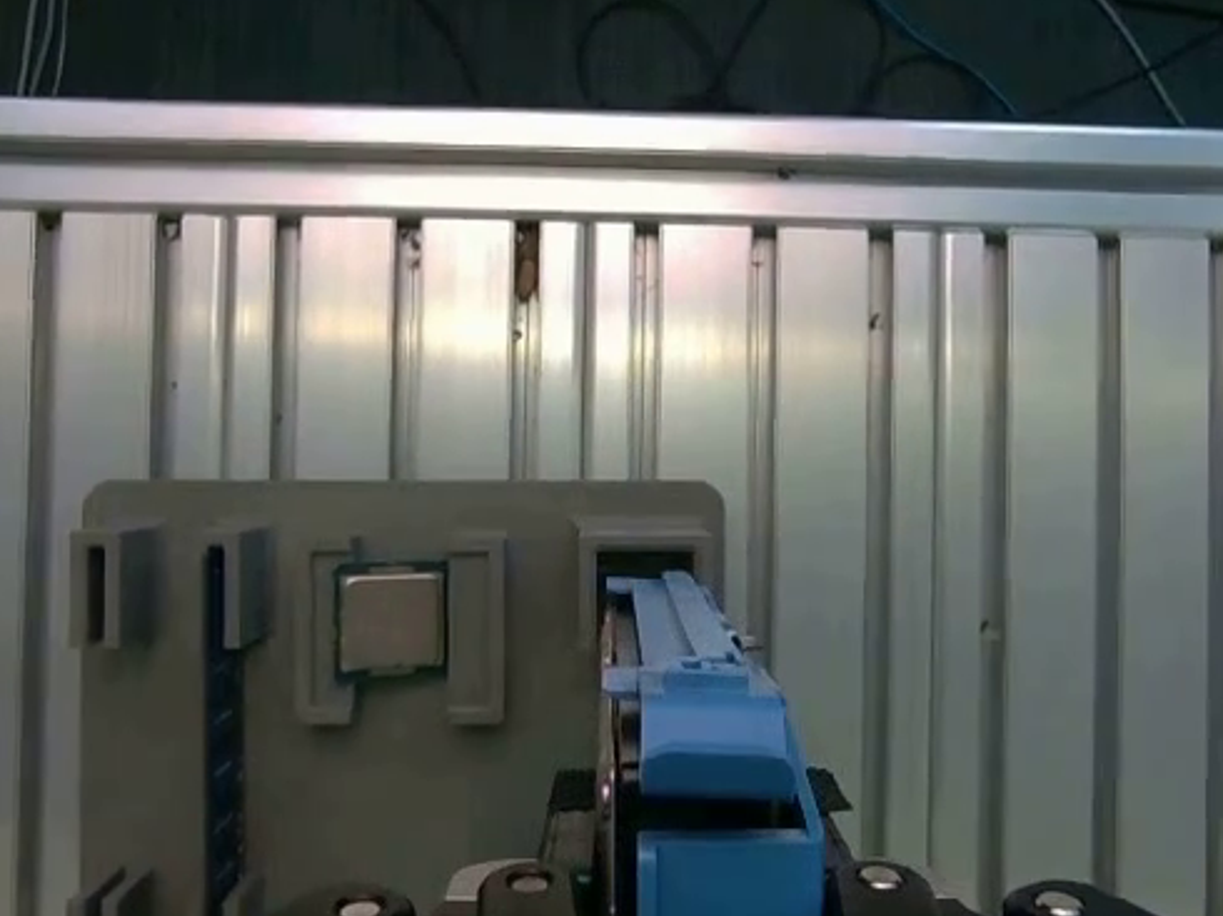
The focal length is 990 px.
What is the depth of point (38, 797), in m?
0.323
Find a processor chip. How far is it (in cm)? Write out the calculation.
Pixel: (395, 620)
Opposite edges: (391, 565), (391, 675)
Size in the image = 675 - 565 = 110 px
Physical size ≈ 3.4 cm
Distance from the camera = focal length × physical size / size in the image = 990 × 3.4 / 110 = 30.6 cm
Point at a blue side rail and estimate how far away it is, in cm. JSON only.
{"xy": [707, 807], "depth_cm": 11.9}
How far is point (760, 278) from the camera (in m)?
0.340
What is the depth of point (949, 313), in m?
0.338
